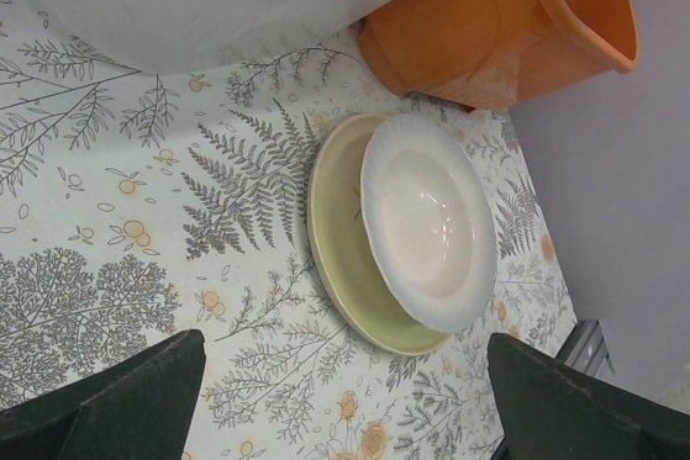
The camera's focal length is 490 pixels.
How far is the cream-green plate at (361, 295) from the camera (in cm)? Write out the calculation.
Real size ~ 18.3 cm
Opposite edges: (335, 130), (397, 352)
Size in pixels = sqrt((397 - 335)**2 + (352 - 130)**2) = 230 px
Distance from the camera = focal length * real size / size in pixels = 490 * 18.3 / 230 = 39.0 cm
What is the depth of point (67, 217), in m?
0.245
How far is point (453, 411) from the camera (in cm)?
45.4
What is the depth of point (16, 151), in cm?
23.3
